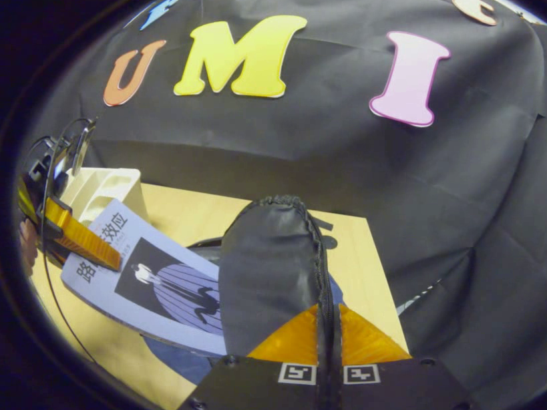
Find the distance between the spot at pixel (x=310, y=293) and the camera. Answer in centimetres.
14.1 cm from the camera.
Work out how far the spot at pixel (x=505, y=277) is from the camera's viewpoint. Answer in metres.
Roughly 0.347 m from the viewpoint.
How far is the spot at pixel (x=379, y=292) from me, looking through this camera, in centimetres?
Roughly 43.5 cm.
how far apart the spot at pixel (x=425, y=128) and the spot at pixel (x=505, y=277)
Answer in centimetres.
The distance is about 58.3 cm.
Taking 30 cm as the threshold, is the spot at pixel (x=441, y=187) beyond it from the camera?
Yes
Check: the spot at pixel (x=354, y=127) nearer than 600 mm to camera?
Yes
